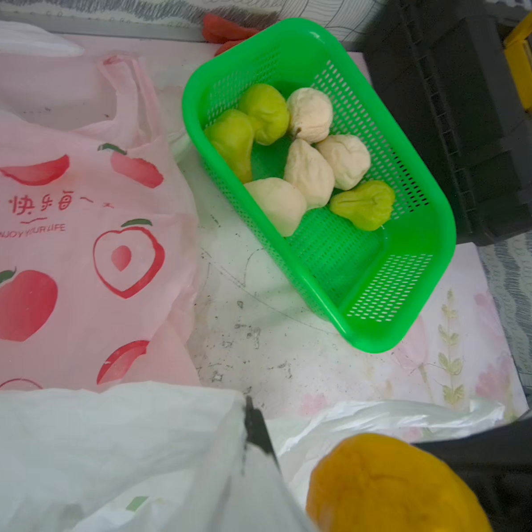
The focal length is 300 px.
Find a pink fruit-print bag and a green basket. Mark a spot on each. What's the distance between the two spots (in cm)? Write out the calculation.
Pink fruit-print bag: pixel (11, 235), depth ≈ 25.5 cm
Green basket: pixel (363, 278), depth ≈ 47.2 cm
Gap in the image plane ≈ 38.9 cm
Depth gap = 47.2 − 25.5 = 21.7 cm
Distance = √(gap in the image plane² + depth gap²) = √(38.9² + 21.7²) = 44.5 cm
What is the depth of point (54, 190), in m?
0.271
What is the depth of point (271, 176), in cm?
44.0
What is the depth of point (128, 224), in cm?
28.1
